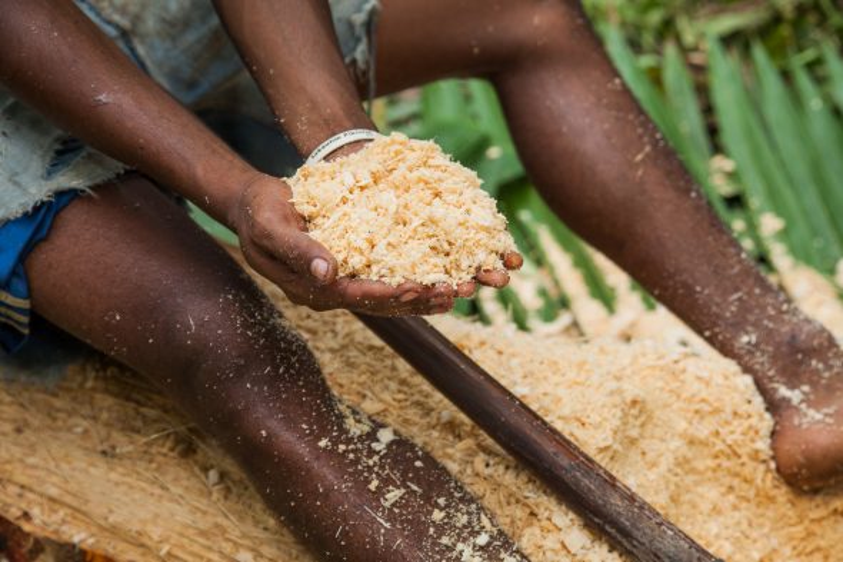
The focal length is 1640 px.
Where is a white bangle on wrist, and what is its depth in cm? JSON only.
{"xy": [340, 143], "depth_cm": 131.7}
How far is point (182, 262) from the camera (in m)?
1.349
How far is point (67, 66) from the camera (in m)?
1.304
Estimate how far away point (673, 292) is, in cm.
153.9
